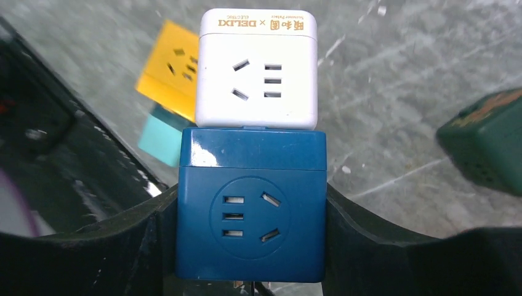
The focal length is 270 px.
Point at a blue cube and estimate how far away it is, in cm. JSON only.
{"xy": [252, 189], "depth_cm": 10.5}
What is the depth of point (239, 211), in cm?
10.4
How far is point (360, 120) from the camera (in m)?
0.238
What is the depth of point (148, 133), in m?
0.224
